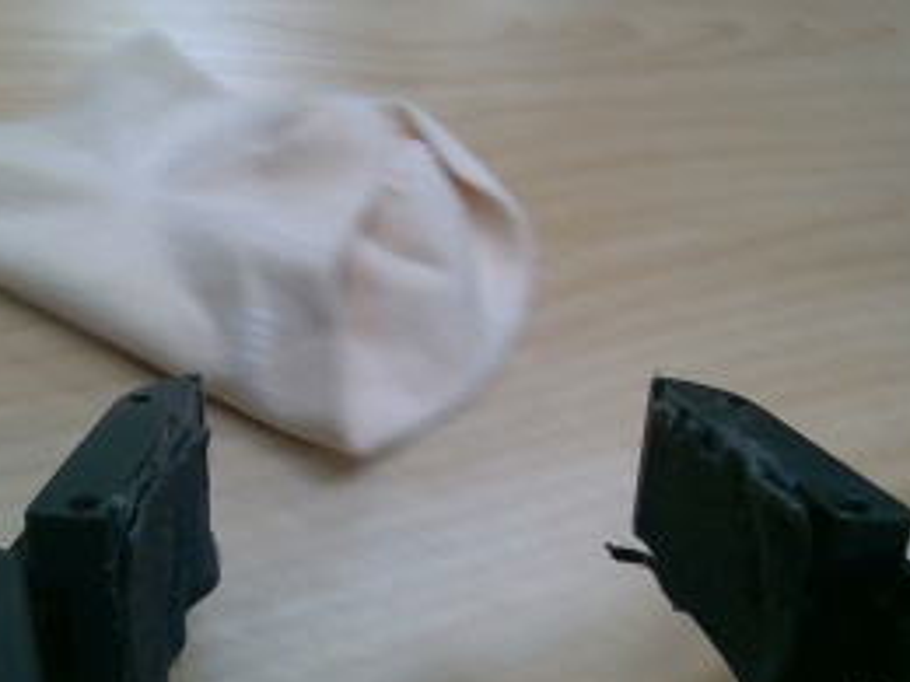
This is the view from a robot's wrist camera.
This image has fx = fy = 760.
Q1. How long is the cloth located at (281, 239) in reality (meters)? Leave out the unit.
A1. 0.11

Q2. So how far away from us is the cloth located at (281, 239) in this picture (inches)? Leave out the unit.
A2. 6

